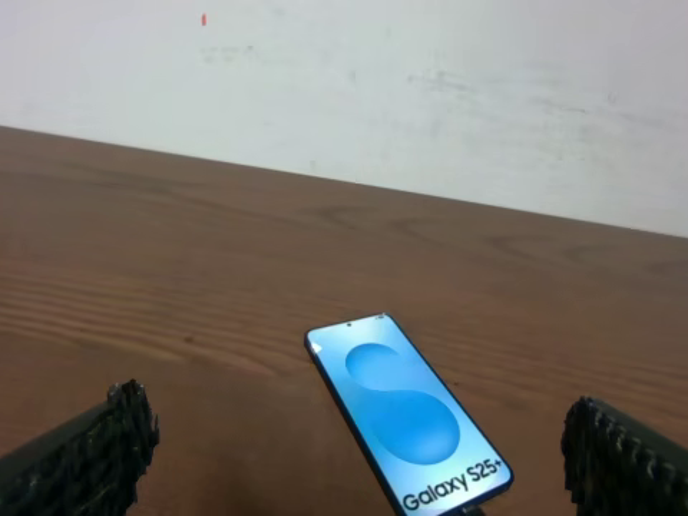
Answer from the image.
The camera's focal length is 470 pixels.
left or right the phone at 439,467	right
gripper-frame up/down to the phone at 439,467 (cm; positive means up)	-15
fingertip plane to the phone at 439,467 (cm)	12
